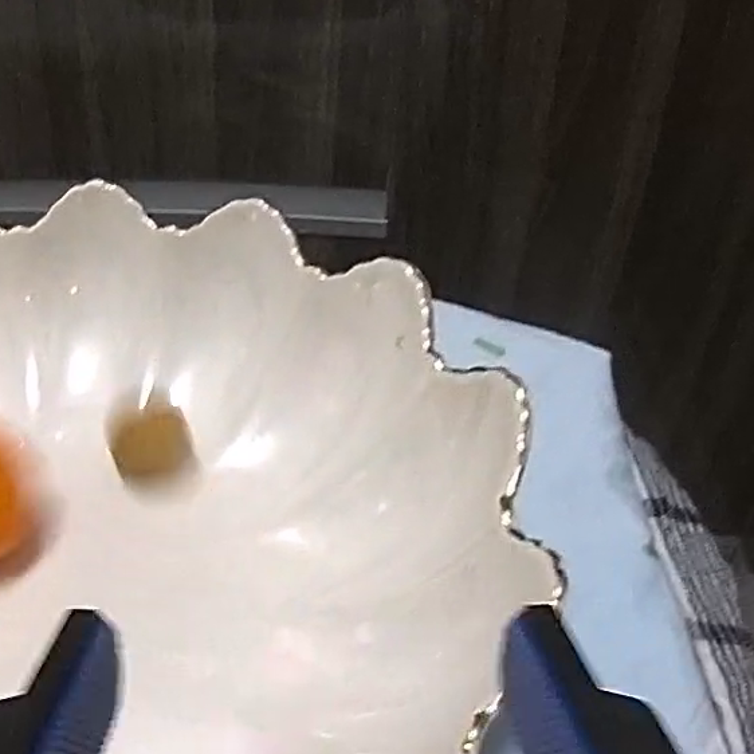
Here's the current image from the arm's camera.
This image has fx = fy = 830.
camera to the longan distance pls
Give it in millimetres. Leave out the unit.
276

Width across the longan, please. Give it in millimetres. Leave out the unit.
29

